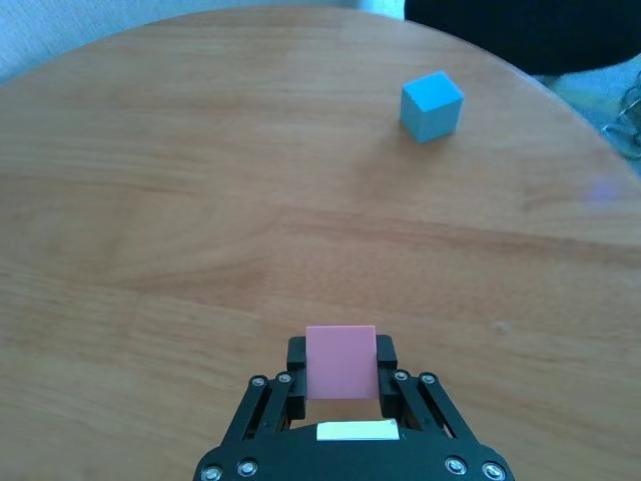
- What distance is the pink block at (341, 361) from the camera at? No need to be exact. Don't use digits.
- one hundred sixty-one millimetres
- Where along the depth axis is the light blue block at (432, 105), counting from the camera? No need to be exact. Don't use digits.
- two hundred fifty-five millimetres
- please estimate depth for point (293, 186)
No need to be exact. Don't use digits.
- two hundred seventy-two millimetres
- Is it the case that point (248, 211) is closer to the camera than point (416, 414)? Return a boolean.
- false
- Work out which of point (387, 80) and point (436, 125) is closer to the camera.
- point (436, 125)
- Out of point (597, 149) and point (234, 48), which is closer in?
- point (597, 149)
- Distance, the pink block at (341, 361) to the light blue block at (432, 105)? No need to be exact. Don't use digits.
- one hundred eighty millimetres
